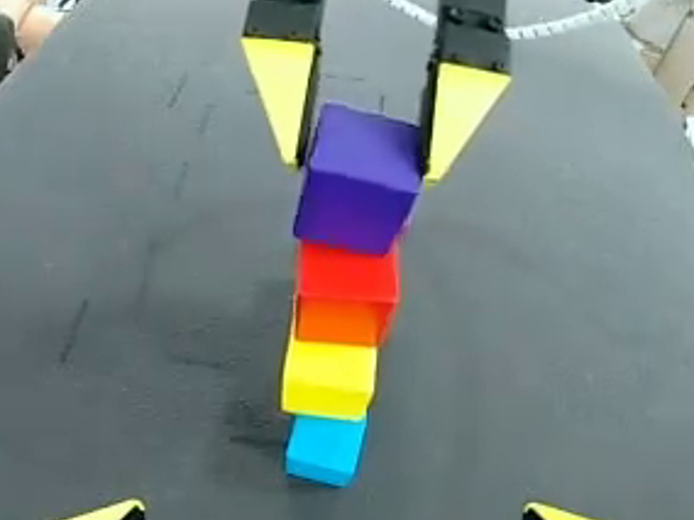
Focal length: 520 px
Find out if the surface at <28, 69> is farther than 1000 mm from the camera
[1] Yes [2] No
2

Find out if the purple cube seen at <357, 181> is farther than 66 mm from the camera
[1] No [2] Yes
2

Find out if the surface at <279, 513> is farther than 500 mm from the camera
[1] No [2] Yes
1

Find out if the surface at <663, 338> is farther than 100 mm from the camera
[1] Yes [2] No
1

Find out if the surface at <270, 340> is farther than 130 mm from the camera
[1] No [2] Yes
2

